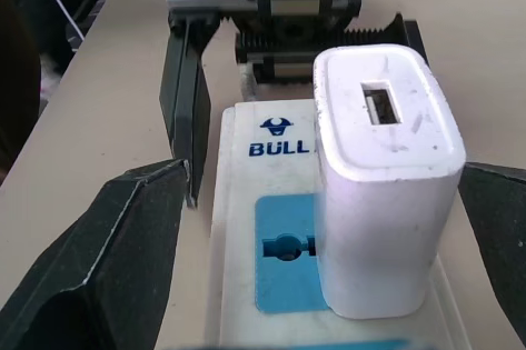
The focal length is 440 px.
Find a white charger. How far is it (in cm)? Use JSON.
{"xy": [388, 139], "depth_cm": 8.2}
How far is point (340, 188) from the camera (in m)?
0.079
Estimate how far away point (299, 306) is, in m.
0.099
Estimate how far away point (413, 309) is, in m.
0.099
